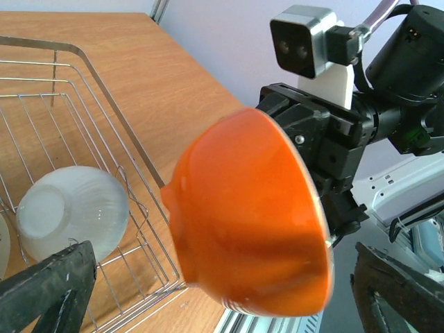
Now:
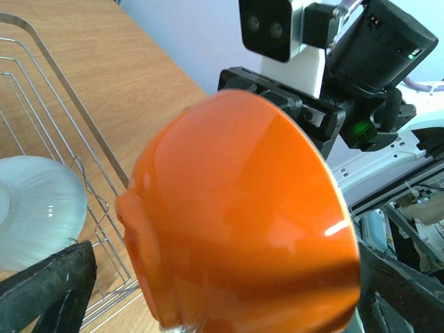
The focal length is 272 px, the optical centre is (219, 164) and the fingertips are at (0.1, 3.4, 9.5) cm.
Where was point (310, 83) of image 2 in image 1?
[340, 96]
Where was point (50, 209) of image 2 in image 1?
[98, 214]
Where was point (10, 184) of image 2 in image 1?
[65, 191]
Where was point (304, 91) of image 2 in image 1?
[336, 103]
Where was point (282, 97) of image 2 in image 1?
[309, 109]
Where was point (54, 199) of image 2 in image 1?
[101, 205]
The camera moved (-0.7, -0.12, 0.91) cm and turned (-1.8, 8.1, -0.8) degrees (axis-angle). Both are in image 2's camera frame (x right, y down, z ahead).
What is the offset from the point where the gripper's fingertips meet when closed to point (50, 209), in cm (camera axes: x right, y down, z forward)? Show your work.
Same point in image 1: (98, 214)
Lens distortion: small
Corrected for the turn = (98, 214) rotated by (1.8, -8.1, 0.8) degrees = (49, 207)
Parallax in y = 207 - 209 = -2 px, too small to triangulate
Estimated depth ~ 24.7 cm
Right of the camera ~ -15.6 cm
Down from the camera ~ 4.2 cm
Offset = (right, down, depth) - fingertips = (-15.6, 4.2, 24.7) - (0.1, 3.4, 9.5) = (-15.7, 0.8, 15.2) cm
If I closed now, would that point be between the fingertips? no
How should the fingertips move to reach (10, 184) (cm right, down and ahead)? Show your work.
Same point in image 1: (65, 191)
Lens distortion: small
Corrected for the turn = (65, 191) rotated by (1.8, -8.1, 0.8) degrees = (10, 182)
Parallax in y = 182 - 184 = -2 px, too small to triangulate
Estimated depth ~ 23.8 cm
Right of the camera ~ -18.5 cm
Down from the camera ~ 1.8 cm
Offset = (right, down, depth) - fingertips = (-18.5, 1.8, 23.8) - (0.1, 3.4, 9.5) = (-18.6, -1.6, 14.3) cm
If I closed now, would that point be between the fingertips? no
